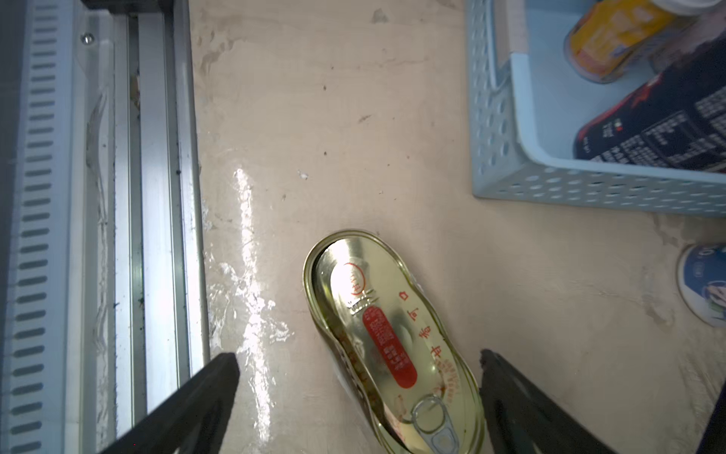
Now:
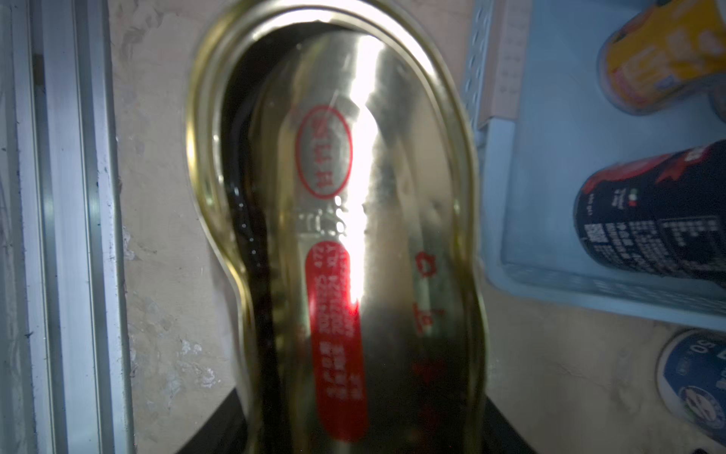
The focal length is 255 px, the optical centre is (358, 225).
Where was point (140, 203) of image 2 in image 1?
[216, 181]
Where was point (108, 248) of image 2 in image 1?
[188, 221]
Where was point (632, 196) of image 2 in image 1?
[617, 124]
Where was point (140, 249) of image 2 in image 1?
[217, 219]
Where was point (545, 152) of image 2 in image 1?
[540, 115]
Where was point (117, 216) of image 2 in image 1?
[196, 193]
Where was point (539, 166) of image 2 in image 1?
[538, 126]
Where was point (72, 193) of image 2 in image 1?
[158, 178]
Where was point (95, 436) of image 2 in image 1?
hidden
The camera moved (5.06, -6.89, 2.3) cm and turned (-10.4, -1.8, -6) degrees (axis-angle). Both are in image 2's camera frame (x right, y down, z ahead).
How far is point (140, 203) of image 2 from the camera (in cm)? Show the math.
In image 1: (216, 181)
Lens distortion: small
Corrected for the turn = (216, 181) rotated by (10.4, 1.8, 6) degrees = (227, 117)
Parallax in x = 227 - 140 = 87 px
Pixels from centre = 227 - 358 = -131 px
Depth = (focal length * move right - pixels from centre * move ahead) / parallax = (255 * 5.06 - (-131) * 2.3) / 87 = (1290.3 - (-301.3)) / 87 = 1591.6 / 87 = 18.3 cm
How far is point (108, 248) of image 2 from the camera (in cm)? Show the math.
In image 1: (188, 221)
Lens distortion: small
Corrected for the turn = (188, 221) rotated by (10.4, 1.8, 6) degrees = (199, 157)
Parallax in x = 199 - 108 = 91 px
Pixels from centre = 199 - 358 = -159 px
Depth = (focal length * move right - pixels from centre * move ahead) / parallax = (255 * 5.06 - (-159) * 2.3) / 91 = (1290.3 - (-365.7)) / 91 = 1656 / 91 = 18.2 cm
